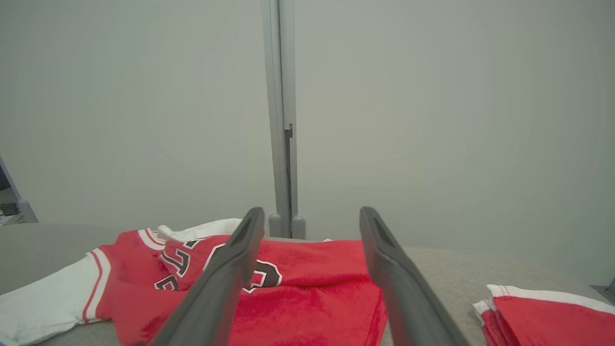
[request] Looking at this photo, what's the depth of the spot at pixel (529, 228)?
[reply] Around 24.7 inches
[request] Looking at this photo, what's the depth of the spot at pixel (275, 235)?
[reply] Around 29.0 inches
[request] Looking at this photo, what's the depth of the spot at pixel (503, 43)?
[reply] Around 18.7 inches
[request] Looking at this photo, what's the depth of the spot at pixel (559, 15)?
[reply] Around 17.2 inches
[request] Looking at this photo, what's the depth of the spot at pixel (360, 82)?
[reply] Around 21.3 inches
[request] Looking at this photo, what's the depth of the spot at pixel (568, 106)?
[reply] Around 19.7 inches
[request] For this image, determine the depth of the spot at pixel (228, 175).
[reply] Around 27.1 inches
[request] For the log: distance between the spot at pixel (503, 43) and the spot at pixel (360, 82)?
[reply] Around 11.8 inches
